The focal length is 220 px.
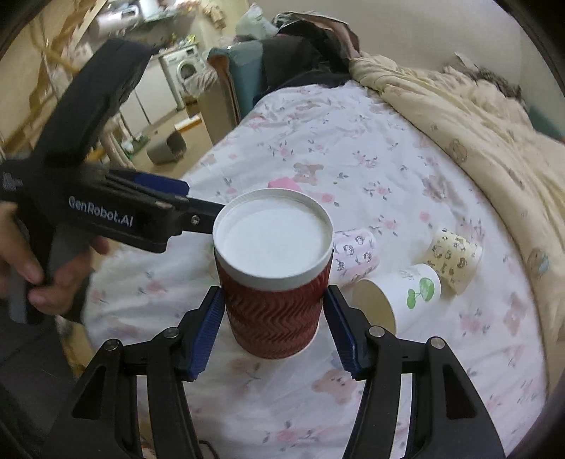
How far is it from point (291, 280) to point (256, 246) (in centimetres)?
2.2

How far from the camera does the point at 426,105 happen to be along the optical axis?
0.378m

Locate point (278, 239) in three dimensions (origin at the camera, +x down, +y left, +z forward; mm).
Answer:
(2, -2, 99)

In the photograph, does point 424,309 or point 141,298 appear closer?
point 424,309

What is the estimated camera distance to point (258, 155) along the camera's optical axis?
15.59 inches

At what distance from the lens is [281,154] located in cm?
39.8

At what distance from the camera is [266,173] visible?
0.372 meters

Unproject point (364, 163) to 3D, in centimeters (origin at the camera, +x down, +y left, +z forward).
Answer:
(-13.3, -16.9, 36.6)

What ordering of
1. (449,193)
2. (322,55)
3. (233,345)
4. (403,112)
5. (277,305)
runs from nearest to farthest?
(277,305), (233,345), (449,193), (403,112), (322,55)

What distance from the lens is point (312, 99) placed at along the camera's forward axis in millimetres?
539

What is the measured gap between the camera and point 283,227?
10.3cm

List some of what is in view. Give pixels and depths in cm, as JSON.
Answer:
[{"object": "red ripple-walled paper cup", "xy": [274, 282], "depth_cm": 8.8}, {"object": "bed", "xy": [353, 166], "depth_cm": 36.3}]

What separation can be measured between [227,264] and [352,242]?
0.153 meters

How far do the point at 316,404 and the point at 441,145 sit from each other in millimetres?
542

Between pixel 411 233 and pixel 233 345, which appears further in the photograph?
pixel 411 233

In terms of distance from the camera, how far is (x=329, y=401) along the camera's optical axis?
159 mm

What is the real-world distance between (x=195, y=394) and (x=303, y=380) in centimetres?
11.3

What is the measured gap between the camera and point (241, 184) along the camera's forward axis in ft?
1.192
